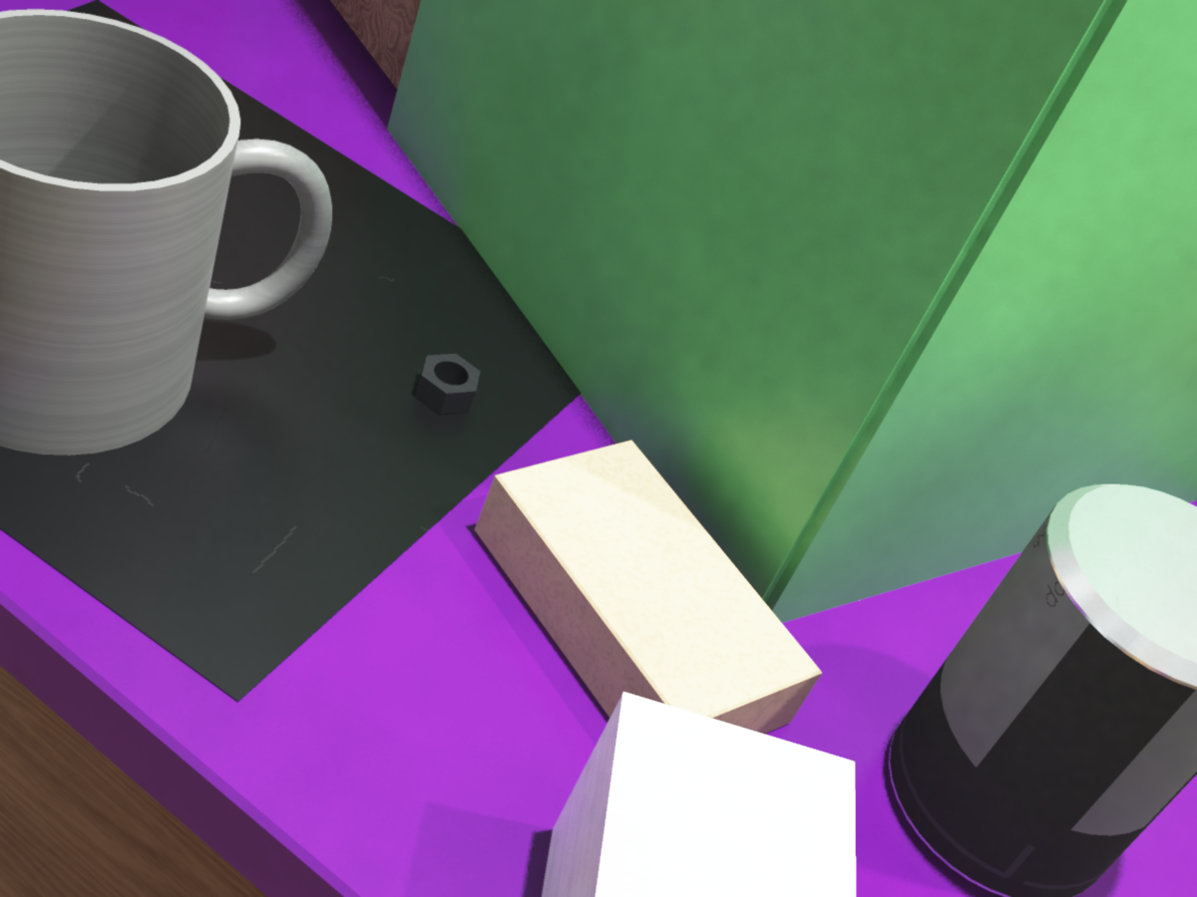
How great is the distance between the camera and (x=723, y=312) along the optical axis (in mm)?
512

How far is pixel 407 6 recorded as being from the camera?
665 mm

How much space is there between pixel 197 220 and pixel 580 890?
214mm

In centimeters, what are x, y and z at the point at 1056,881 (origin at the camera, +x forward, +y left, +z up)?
(46.7, -13.3, -12.6)

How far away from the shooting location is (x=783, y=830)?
390 mm

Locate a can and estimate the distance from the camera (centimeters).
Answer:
(1062,701), 42.7 centimeters

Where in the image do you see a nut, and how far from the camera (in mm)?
(447, 384), 550 mm

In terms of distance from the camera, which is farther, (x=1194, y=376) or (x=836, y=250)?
(x=1194, y=376)

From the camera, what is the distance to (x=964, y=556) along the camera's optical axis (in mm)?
573

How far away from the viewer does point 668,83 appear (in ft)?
1.69

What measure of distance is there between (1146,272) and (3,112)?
0.35 meters

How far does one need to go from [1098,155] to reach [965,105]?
38 mm

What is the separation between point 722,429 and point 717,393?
0.01m

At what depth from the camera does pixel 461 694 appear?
1.542ft

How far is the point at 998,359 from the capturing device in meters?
0.48

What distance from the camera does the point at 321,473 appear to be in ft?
1.69

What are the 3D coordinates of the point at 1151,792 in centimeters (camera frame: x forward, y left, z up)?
(43.9, -15.1, -9.4)

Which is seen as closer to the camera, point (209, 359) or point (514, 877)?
point (514, 877)

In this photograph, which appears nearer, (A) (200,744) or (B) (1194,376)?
(A) (200,744)
